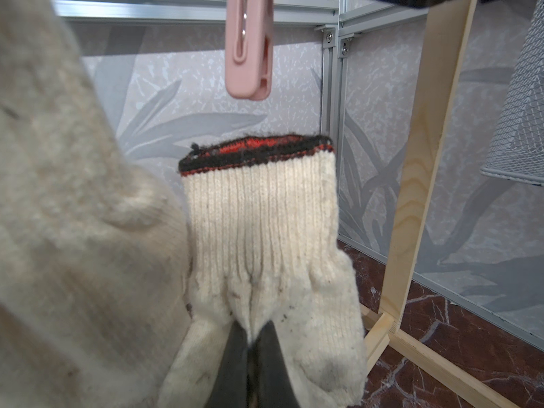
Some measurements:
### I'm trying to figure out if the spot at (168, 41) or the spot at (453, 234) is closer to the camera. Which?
The spot at (168, 41).

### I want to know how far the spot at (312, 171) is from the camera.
94 mm.

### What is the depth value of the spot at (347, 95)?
463 mm.

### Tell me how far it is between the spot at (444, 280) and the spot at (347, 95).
368 mm.

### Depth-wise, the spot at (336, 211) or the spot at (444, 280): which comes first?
The spot at (336, 211).

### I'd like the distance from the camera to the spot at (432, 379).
274 mm.

